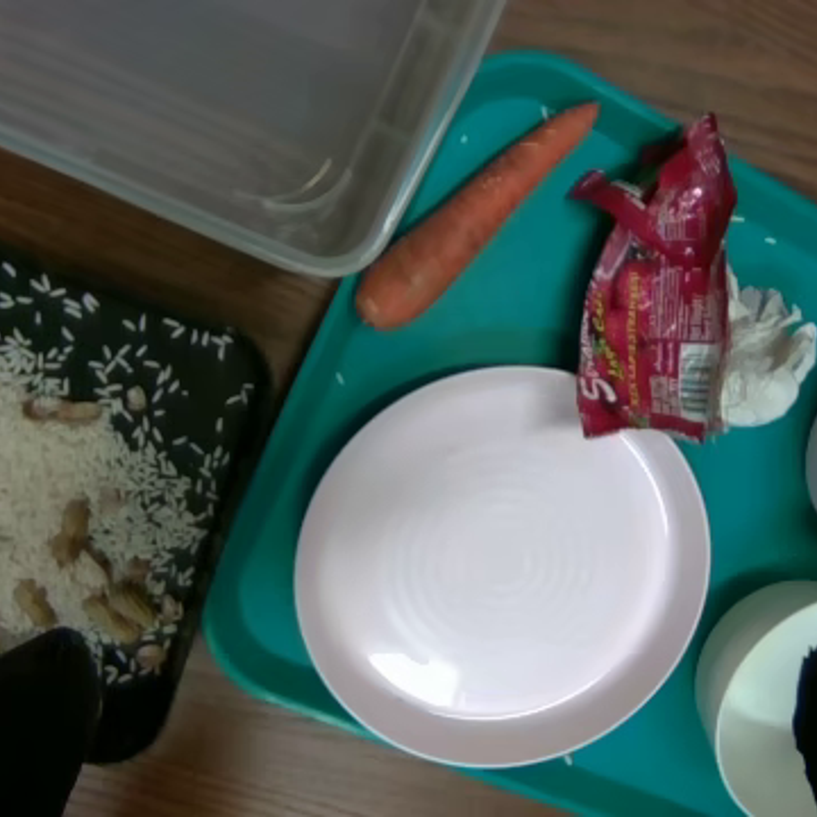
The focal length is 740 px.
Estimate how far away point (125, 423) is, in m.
0.311
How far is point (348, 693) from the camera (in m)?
0.323
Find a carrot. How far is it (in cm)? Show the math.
Position in the image: (425, 262)
Edges: (363, 320), (596, 104)
Span in pixels = √((596 − 363)² + (320 − 104)²) = 318 px
Actual span ≈ 13.0 cm
Distance = focal length × actual span / span in pixels = 740 × 13.0 / 318 = 30.3 cm
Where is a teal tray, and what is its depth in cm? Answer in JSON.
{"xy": [504, 318], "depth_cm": 32.9}
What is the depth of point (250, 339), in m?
0.317
